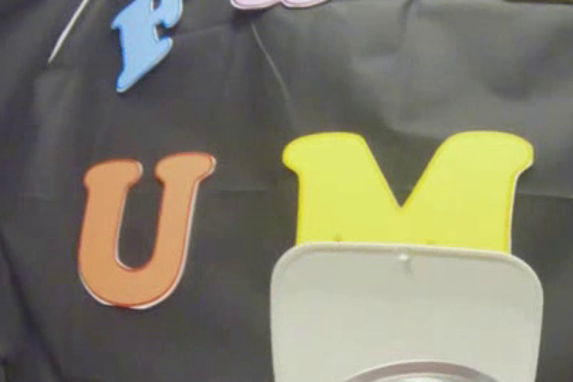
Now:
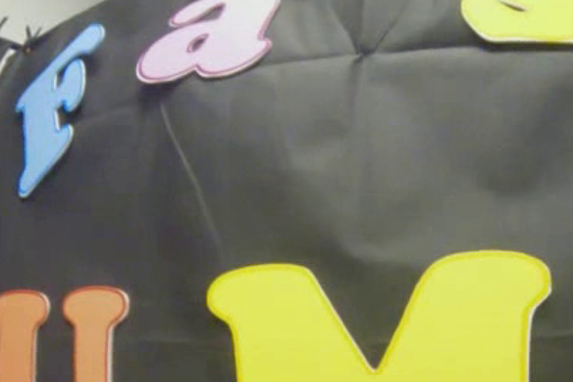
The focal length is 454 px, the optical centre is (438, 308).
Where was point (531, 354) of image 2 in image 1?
[514, 205]
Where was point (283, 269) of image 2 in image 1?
[343, 135]
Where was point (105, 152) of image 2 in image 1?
[201, 57]
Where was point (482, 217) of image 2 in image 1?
[491, 112]
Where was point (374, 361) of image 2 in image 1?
[401, 201]
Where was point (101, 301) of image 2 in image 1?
[191, 163]
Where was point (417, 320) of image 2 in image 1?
[434, 174]
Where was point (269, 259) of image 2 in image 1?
[333, 129]
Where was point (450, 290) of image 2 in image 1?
[460, 155]
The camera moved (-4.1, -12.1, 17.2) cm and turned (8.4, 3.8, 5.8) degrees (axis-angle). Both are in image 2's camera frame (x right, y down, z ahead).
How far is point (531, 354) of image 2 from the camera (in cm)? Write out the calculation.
Match in image 1: (514, 205)
Lens distortion: too large to triangulate
Estimated depth ≈ 43.1 cm
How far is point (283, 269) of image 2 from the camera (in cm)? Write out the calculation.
Match in image 1: (343, 135)
Lens distortion: too large to triangulate
Estimated depth ≈ 44.0 cm
